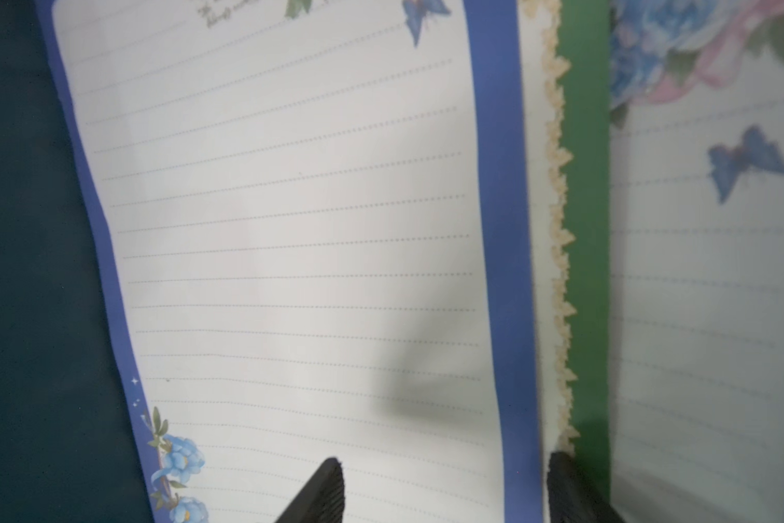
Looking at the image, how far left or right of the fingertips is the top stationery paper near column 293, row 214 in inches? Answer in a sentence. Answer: It comes to 1.8in left.
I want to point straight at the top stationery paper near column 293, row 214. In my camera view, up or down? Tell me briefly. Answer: Up, in the image.
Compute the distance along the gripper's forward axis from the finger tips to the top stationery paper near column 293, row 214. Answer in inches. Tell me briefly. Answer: 1.5in or so.
